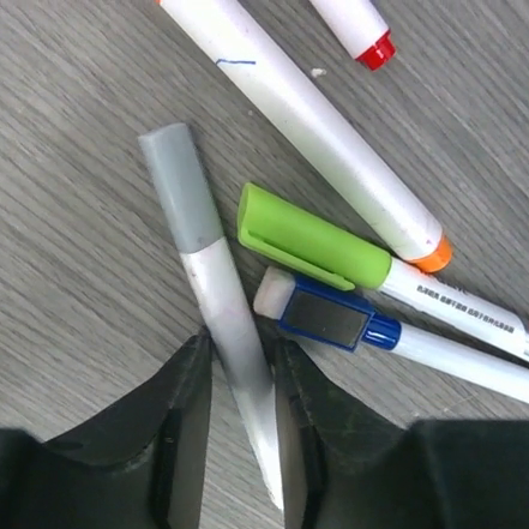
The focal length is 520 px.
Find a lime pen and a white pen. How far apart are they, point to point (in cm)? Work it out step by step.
Lime pen: at (282, 233), depth ~ 12.8 cm
White pen: at (169, 150), depth ~ 12.3 cm
Gap in the image plane ~ 3.3 cm
Depth gap = 12.8 - 12.3 = 0.5 cm
Total distance = sqrt(gap in the image plane**2 + depth gap**2) = sqrt(3.3**2 + 0.5**2) = 3.3 cm
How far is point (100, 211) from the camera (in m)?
0.14
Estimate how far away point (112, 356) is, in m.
0.15
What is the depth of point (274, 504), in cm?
17.4
